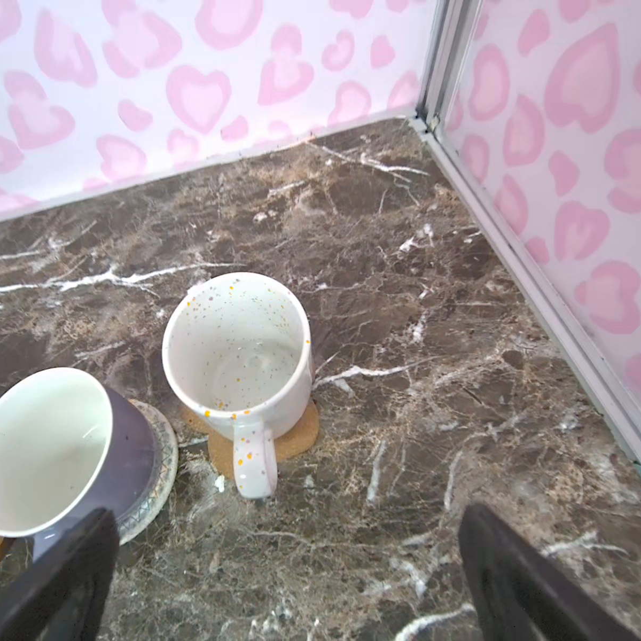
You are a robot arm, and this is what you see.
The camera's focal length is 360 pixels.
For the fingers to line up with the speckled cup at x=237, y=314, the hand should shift 3.3 cm left.
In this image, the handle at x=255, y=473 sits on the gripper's left.
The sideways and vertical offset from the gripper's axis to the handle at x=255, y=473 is 1.4 cm left and 6.5 cm down.
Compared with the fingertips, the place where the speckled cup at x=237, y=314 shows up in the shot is higher.
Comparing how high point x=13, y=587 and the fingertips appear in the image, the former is lower.
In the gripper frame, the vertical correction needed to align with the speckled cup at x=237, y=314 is 3.0 cm down.
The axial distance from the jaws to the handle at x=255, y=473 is 7.4 cm.
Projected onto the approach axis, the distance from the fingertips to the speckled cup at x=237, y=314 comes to 17.9 cm.
